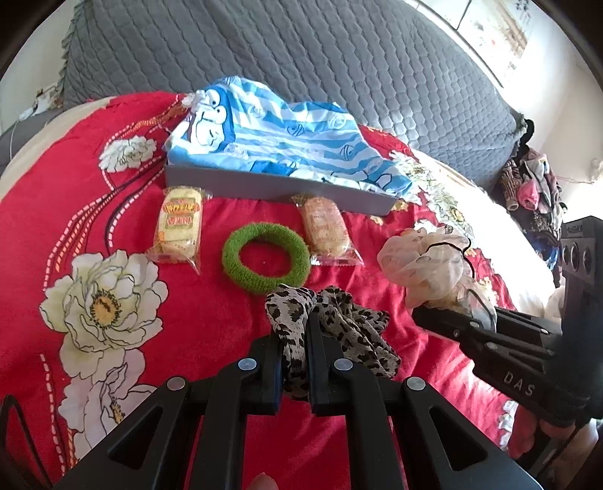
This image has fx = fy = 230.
Let me know the depth of the spot at x=124, y=118. In inches, please. Leave out the unit.

11

Let me know the depth of the spot at x=305, y=186. In inches, please. Leave out the unit.

10

Let me know the depth of the spot at x=299, y=427. In inches, please. Leave out the unit.

5

Let me know the depth of the spot at x=157, y=95. In inches, please. Leave out the unit.

14

Let me know the depth of the spot at x=277, y=239. In inches, please. Leave out the unit.

9

